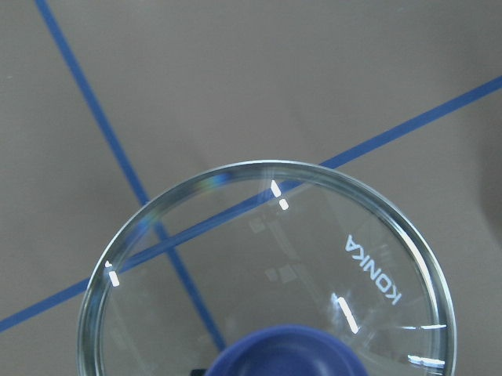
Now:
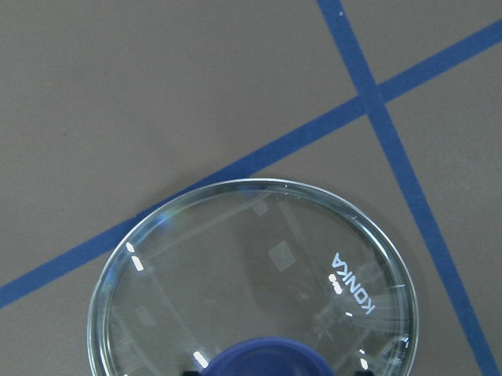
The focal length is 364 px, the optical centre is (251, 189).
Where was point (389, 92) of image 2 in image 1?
[180, 239]
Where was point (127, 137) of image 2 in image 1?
[43, 257]
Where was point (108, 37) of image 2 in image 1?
[37, 208]
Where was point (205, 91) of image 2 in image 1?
[83, 235]
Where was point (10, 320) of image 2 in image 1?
out of view
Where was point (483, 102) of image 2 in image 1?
[233, 246]
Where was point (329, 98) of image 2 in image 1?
[147, 241]
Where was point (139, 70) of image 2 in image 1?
[51, 224]
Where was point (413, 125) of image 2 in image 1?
[194, 257]
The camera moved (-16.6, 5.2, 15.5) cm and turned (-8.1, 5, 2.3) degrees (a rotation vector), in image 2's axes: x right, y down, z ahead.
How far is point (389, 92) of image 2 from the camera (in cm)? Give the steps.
In image 1: (180, 239)
Lens distortion: small
Without the rotation = (180, 239) rotated by (8.1, -5, -2.3) degrees = (148, 191)
Disparity in x = 148 - 389 = -241 px
Pixels from centre = 148 - 251 = -103 px
Depth = (focal length × move right - pixels from centre × move ahead) / disparity = (364 × (-16.6) - (-103) × 15.5) / (-241) = (-6042.4 - (-1596.5)) / (-241) = -4445.9 / (-241) = 18.4 cm
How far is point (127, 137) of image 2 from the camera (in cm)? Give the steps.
In image 1: (43, 257)
Lens distortion: small
Without the rotation = (43, 257) rotated by (8.1, -5, -2.3) degrees = (5, 216)
Disparity in x = 5 - 127 = -122 px
Pixels from centre = 5 - 251 = -246 px
Depth = (focal length × move right - pixels from centre × move ahead) / disparity = (364 × (-16.6) - (-246) × 15.5) / (-122) = (-6042.4 - (-3813)) / (-122) = -2229.4 / (-122) = 18.3 cm
